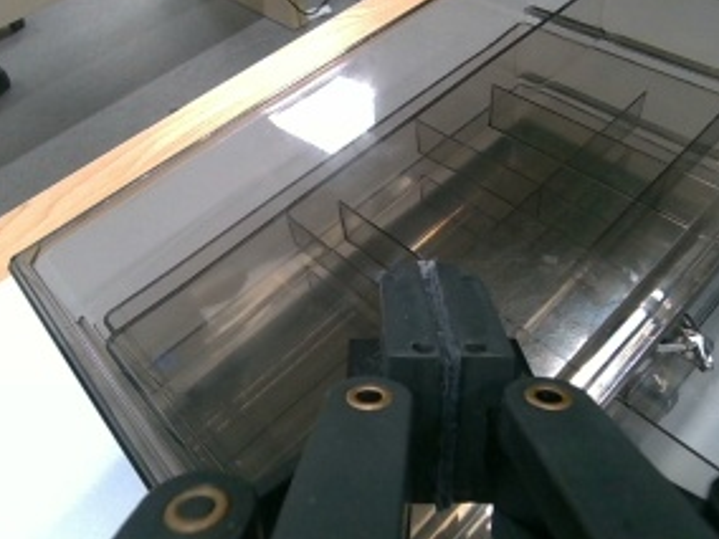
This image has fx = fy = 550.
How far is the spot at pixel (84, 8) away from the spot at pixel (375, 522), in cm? roughly 213.0 centimetres
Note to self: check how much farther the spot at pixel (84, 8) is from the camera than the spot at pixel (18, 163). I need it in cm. roughly 44.4 centimetres
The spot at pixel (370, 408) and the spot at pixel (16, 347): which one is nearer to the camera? the spot at pixel (370, 408)
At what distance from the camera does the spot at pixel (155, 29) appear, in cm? roughly 165.4 centimetres
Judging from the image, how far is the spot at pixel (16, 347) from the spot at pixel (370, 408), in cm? roughly 24.7 centimetres
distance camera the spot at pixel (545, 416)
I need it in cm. roughly 6.6 centimetres
